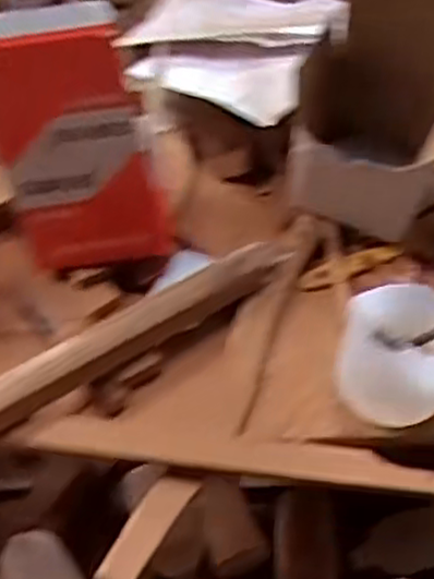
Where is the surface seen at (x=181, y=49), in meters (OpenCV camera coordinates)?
(-0.036, -0.245, 0.837)

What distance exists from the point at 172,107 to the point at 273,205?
144 millimetres

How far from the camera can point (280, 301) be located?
2.375 feet

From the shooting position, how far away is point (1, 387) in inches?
24.37

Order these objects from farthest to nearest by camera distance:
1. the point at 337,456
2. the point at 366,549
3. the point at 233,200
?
the point at 366,549 > the point at 233,200 > the point at 337,456

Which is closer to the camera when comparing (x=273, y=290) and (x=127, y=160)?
(x=127, y=160)

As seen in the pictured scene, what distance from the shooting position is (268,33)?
0.803 meters

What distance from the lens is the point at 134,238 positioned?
2.358 feet

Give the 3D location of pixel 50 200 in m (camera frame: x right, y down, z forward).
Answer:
(-0.141, -0.076, 0.690)

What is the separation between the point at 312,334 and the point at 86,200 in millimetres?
230

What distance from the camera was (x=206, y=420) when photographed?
26.99 inches

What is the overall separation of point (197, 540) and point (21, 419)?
663 mm

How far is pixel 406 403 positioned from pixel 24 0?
0.651 metres

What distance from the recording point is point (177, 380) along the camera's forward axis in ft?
2.251

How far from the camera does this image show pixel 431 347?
0.639m

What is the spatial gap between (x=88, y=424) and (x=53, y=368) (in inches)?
2.12

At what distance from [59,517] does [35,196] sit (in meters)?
0.700

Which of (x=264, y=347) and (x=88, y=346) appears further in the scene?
(x=264, y=347)

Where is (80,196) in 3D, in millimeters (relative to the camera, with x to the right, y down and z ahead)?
(-116, -78, 687)

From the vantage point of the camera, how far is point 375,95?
2.525 feet

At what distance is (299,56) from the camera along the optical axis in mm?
771

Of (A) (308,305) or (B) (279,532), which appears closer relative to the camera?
(A) (308,305)

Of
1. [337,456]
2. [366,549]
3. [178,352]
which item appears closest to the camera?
[337,456]
